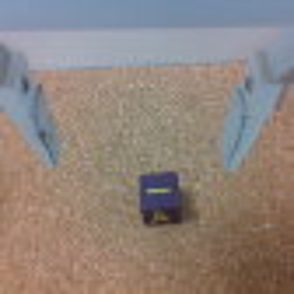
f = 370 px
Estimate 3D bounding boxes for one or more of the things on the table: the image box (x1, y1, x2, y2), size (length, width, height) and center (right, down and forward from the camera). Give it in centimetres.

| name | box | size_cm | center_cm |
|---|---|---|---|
| purple cube | [140, 172, 182, 224] | [3.7, 3.3, 3.6] | [1.3, 4.8, 32.9] |

